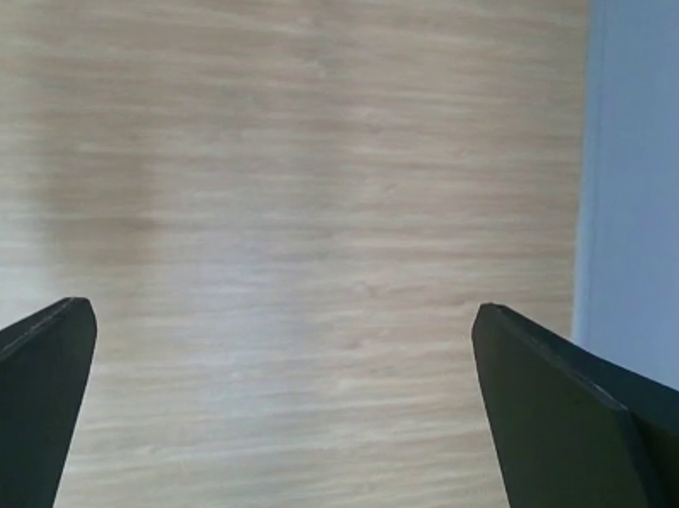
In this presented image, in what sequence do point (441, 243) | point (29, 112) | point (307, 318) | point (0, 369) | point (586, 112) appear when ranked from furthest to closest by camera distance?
point (586, 112)
point (441, 243)
point (307, 318)
point (29, 112)
point (0, 369)

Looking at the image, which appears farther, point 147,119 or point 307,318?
point 307,318

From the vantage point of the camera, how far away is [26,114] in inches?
12.16

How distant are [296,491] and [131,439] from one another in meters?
0.101

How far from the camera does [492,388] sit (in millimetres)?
139

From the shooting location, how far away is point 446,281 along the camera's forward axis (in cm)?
40.7

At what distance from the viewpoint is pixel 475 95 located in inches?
15.78

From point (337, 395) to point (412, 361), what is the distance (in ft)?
0.166

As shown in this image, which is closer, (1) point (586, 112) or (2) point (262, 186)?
(2) point (262, 186)

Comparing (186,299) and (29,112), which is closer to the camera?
(29,112)

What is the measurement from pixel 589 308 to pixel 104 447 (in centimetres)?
32.4

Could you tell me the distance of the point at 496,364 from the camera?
0.136 meters

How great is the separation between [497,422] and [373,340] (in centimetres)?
25.8

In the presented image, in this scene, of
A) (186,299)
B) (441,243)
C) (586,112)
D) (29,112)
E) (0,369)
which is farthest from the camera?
(586,112)

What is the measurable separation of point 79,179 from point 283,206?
10.7 cm

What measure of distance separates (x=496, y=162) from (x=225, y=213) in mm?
170

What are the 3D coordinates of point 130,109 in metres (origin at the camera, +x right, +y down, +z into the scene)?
(-0.106, -0.073, 0.327)

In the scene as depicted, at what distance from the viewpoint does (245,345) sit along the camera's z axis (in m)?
0.364

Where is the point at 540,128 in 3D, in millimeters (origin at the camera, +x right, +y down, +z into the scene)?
(124, -79, 421)

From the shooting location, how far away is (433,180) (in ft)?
1.300

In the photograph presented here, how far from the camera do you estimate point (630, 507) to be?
84 mm

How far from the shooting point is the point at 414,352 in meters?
0.404

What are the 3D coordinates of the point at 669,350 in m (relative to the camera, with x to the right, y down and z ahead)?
(0.204, 0.060, 0.429)
